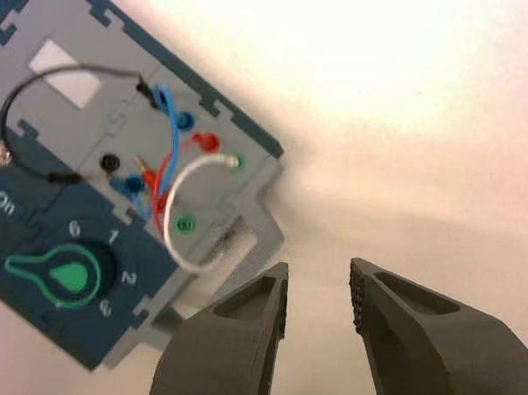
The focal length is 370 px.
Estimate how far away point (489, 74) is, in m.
0.342
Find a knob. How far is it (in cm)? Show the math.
Position in the image: (71, 273)
Edges: (56, 246), (70, 307)
Size in the image = √((70 − 56)² + (307 − 246)²) = 63 px
True size ≈ 4.3 cm
Depth = focal length × true size ÷ size in the image = 370 × 4.3 ÷ 63 = 25.3 cm
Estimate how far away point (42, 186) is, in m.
0.264
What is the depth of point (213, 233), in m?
0.264
